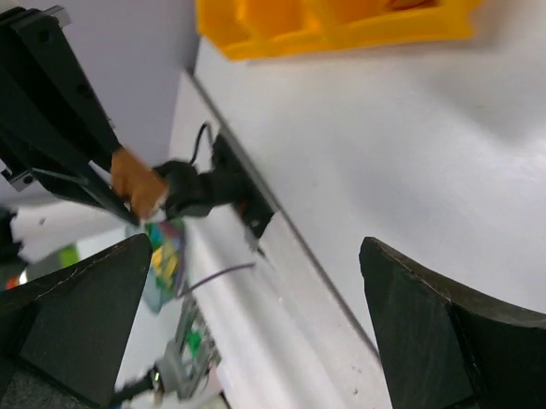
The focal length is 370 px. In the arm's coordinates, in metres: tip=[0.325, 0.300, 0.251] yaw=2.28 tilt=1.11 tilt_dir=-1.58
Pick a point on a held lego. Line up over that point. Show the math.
Held lego: pixel (139, 183)
Where the gripper would land: (521, 180)
Offset right in the picture ≈ -0.099 m
Offset up in the picture ≈ 0.009 m
Picture right, in the arm's axes = (cos(yaw), sin(yaw)) = (cos(2.28), sin(2.28)) = (-0.651, 0.759)
Picture up, in the arm's axes = (-sin(yaw), cos(yaw)) = (-0.759, -0.651)
Move = offset right · picture right + offset up · picture up = -0.099 · (-0.651, 0.759) + 0.009 · (-0.759, -0.651) = (0.058, -0.081) m
Goal = tip + move = (0.325, 0.300) + (0.058, -0.081) = (0.383, 0.219) m
Distance to move = √(0.058² + (-0.081)²) = 0.100 m
Lined up already (within 0.02 m)? 0.100 ≥ 0.02, so no
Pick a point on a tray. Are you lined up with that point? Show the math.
Tray: pixel (334, 17)
Where the gripper would land: (521, 180)
Offset right in the picture ≈ -0.140 m
Offset up in the picture ≈ 0.130 m
Picture right, in the arm's axes = (cos(yaw), sin(yaw)) = (cos(2.28), sin(2.28)) = (-0.651, 0.759)
Picture up, in the arm's axes = (-sin(yaw), cos(yaw)) = (-0.759, -0.651)
Move = offset right · picture right + offset up · picture up = -0.140 · (-0.651, 0.759) + 0.130 · (-0.759, -0.651) = (-0.008, -0.191) m
Goal = tip + move = (0.325, 0.300) + (-0.008, -0.191) = (0.317, 0.109) m
Distance to move = √((-0.008)² + (-0.191)²) = 0.191 m
Lined up (within 0.02 m)? 0.191 ≥ 0.02, so no
